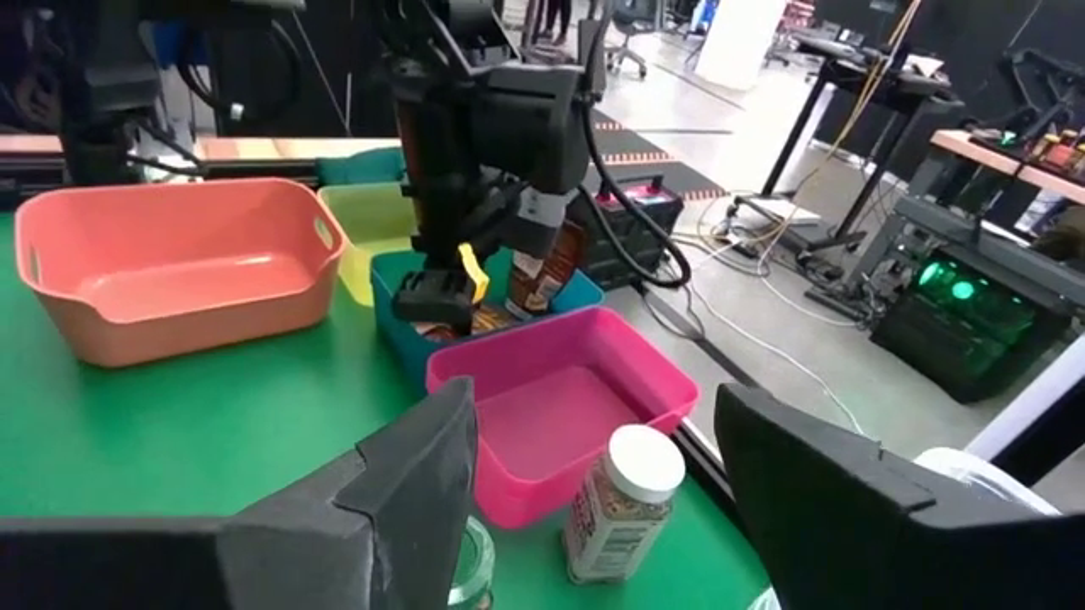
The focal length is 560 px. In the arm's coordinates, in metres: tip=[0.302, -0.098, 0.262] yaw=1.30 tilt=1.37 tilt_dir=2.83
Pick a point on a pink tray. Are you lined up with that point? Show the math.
Pink tray: pixel (568, 407)
Spot straight below the gripper: below the picture
Gap right in the picture ≈ 0.060 m
Gap up in the picture ≈ 0.276 m
Picture right, in the arm's axes = (cos(yaw), sin(yaw)) = (cos(1.30), sin(1.30)) = (0.267, 0.964)
Picture up, in the arm's axes = (-sin(yaw), cos(yaw)) = (-0.964, 0.267)
Move = gap right * picture right + gap up * picture up = 0.060 * (0.267, 0.964) + 0.276 * (-0.964, 0.267) = (-0.250, 0.132) m
Target = tip + move = (0.302, -0.098) + (-0.250, 0.132) = (0.052, 0.034) m
Length of the move = sqrt((-0.250)^2 + 0.132^2) = 0.283 m
Lined up (within 0.02 m)? 0.283 >= 0.02, so no
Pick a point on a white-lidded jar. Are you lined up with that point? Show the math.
White-lidded jar: pixel (619, 493)
Spot straight below the gripper: below the picture
Gap right in the picture ≈ 0.067 m
Gap up in the picture ≈ 0.125 m
Picture right, in the arm's axes = (cos(yaw), sin(yaw)) = (cos(1.30), sin(1.30)) = (0.267, 0.964)
Picture up, in the arm's axes = (-sin(yaw), cos(yaw)) = (-0.964, 0.267)
Move = gap right * picture right + gap up * picture up = 0.067 * (0.267, 0.964) + 0.125 * (-0.964, 0.267) = (-0.103, 0.098) m
Target = tip + move = (0.302, -0.098) + (-0.103, 0.098) = (0.199, 0.000) m
Length of the move = sqrt((-0.103)^2 + 0.098^2) = 0.142 m
Lined up (within 0.02 m)? 0.142 >= 0.02, so no
